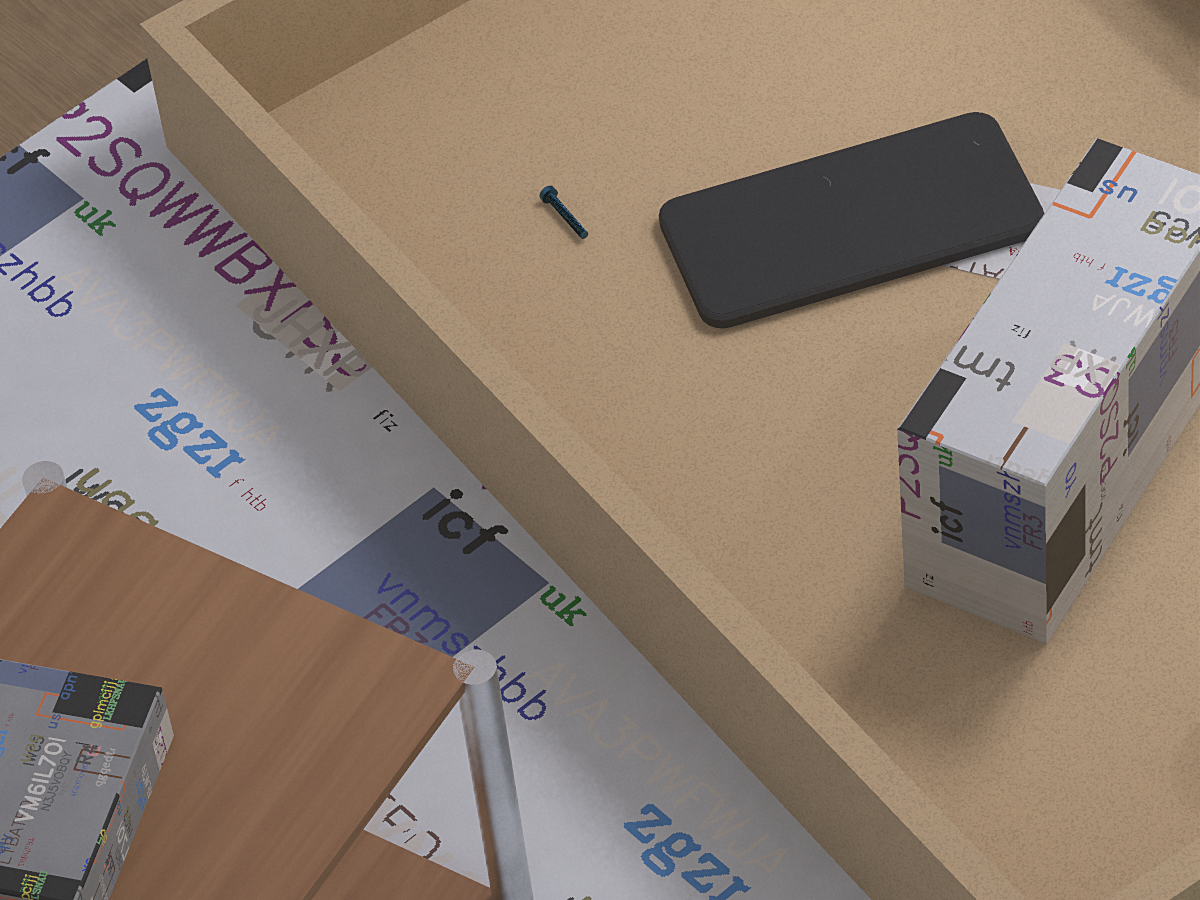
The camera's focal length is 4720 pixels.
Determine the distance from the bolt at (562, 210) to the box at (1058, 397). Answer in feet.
0.9 feet
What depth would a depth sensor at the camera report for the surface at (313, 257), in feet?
6.3 feet
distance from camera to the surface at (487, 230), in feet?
6.5 feet
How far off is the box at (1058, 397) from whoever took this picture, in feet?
5.8 feet
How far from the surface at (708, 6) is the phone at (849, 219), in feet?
0.5 feet
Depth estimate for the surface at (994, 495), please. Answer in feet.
5.8 feet
